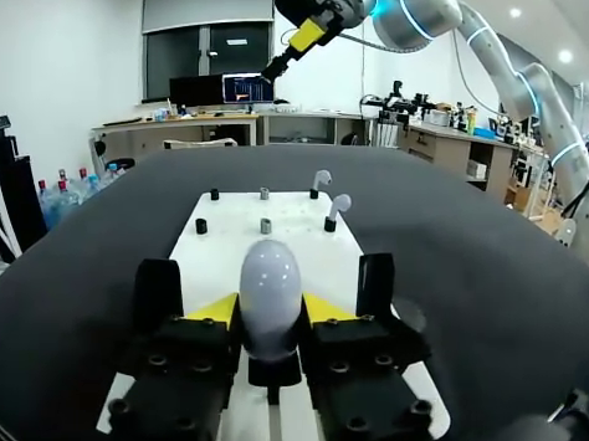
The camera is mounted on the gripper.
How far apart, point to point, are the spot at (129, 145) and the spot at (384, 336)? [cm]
319.8 centimetres

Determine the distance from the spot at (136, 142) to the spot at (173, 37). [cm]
131.9 centimetres

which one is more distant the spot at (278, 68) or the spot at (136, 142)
the spot at (136, 142)

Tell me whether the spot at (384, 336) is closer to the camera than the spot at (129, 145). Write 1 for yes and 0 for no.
1

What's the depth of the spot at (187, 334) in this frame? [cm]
7.7 centimetres

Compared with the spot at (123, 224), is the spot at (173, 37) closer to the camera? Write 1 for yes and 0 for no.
0

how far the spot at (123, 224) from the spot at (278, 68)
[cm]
29.6 centimetres

